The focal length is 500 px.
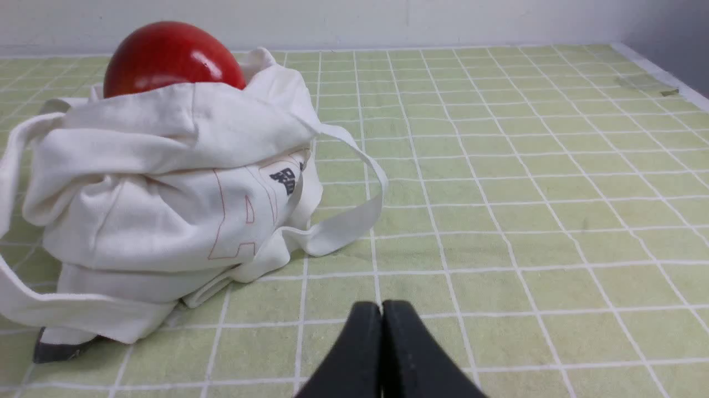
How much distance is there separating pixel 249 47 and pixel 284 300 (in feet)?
1.505

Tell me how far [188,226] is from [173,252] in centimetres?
1.5

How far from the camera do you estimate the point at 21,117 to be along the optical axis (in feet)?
1.565

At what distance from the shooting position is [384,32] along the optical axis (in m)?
0.665

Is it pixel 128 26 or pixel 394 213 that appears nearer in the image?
pixel 394 213

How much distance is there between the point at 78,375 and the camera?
249 millimetres

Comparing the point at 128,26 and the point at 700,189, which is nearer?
the point at 700,189

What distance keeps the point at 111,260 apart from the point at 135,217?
22 millimetres

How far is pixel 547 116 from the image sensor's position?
506 mm

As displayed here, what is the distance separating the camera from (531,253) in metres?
0.331

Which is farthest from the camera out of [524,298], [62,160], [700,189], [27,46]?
[27,46]

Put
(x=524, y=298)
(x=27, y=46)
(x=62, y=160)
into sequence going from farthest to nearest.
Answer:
(x=27, y=46) → (x=524, y=298) → (x=62, y=160)

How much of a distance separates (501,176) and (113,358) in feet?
0.995

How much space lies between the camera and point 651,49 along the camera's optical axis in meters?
0.712

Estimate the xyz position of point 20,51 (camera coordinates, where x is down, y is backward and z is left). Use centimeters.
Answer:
(-18.3, -62.1, 41.1)

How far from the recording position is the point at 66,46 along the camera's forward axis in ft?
2.063

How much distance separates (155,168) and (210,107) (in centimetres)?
4.0

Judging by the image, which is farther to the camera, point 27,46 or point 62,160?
point 27,46

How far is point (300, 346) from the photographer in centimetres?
26.6

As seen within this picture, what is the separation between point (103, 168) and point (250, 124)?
0.073m

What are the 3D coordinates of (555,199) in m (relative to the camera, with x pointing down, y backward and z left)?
(0.000, -0.383, -0.153)

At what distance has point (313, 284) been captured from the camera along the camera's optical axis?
0.995 feet

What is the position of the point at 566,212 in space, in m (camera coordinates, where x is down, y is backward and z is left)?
(0.010, -0.370, -0.156)
